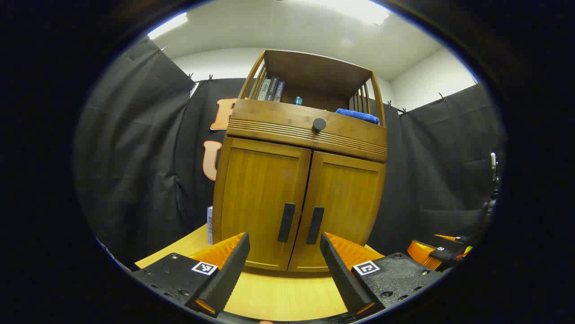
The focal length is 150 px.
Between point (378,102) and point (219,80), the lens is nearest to point (378,102).
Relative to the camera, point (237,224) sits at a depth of 40.7 cm.
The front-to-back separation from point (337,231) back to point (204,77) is 59.1 cm.
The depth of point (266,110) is 43.7 cm.
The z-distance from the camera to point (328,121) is 43.7 cm.
